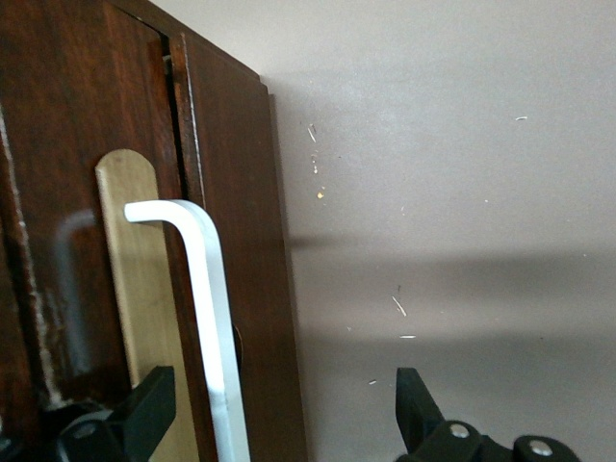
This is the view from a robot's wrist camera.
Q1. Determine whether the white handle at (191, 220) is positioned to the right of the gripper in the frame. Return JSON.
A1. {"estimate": false}

